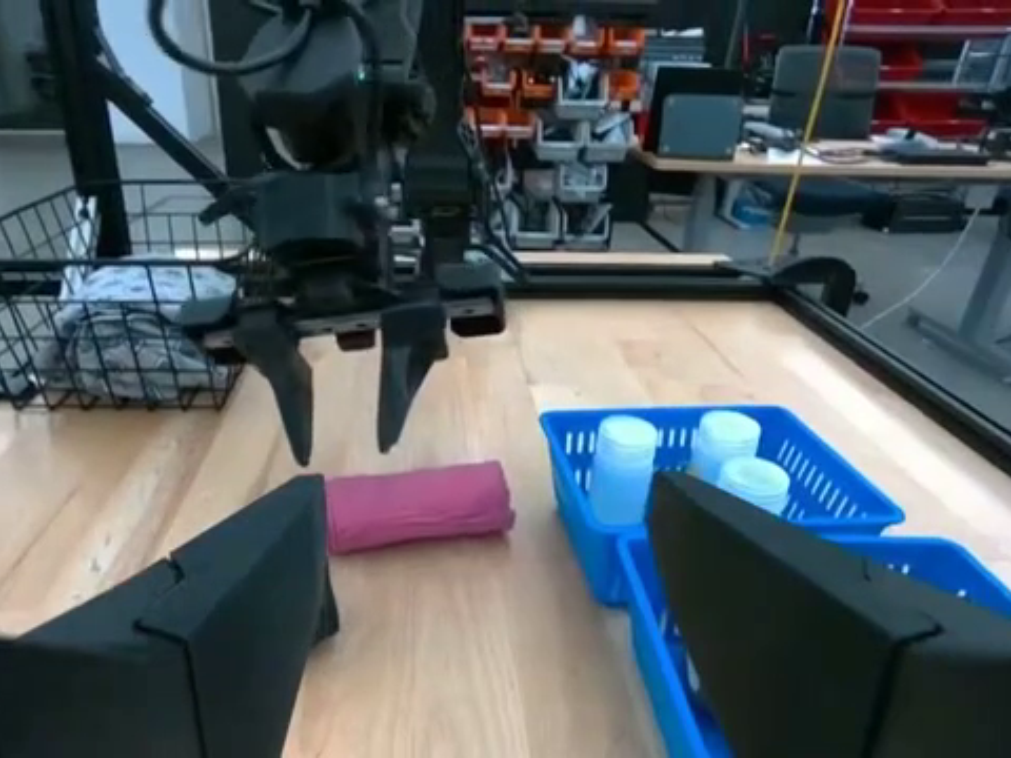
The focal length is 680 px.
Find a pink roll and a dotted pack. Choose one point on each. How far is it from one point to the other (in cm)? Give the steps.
Pink roll: pixel (418, 506), depth ≈ 37.9 cm
Dotted pack: pixel (146, 316), depth ≈ 48.7 cm
Offset across the image ≈ 22.6 cm
Depth offset = 48.7 − 37.9 = 10.8 cm
Straight-line distance = √(offset across the image² + depth offset²) = √(22.6² + 10.8²) = 25.0 cm
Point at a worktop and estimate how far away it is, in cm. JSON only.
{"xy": [439, 634], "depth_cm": 32.7}
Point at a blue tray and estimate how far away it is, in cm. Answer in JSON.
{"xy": [830, 489], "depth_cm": 36.9}
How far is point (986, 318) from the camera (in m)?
2.521
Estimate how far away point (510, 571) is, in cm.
36.7
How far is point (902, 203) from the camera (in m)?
3.381
